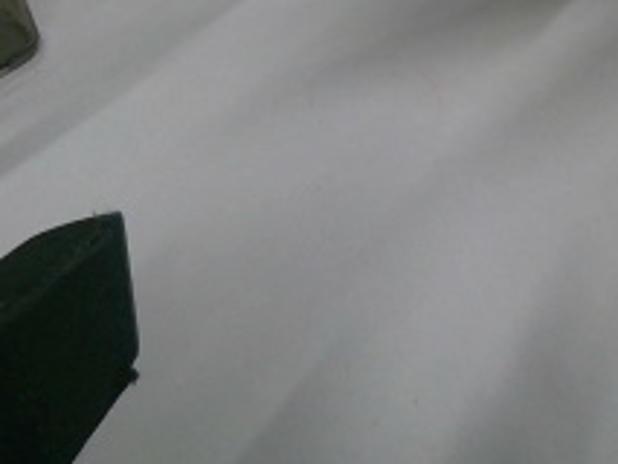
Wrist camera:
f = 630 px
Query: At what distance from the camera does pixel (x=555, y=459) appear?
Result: Approximately 12.9 cm
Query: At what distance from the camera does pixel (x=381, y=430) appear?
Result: Approximately 13.4 cm
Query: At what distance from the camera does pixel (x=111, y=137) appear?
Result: Approximately 17.9 cm
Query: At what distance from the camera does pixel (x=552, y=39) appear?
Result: Approximately 20.7 cm
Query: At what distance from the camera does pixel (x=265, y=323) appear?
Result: Approximately 14.8 cm
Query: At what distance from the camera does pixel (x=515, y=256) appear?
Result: Approximately 15.8 cm
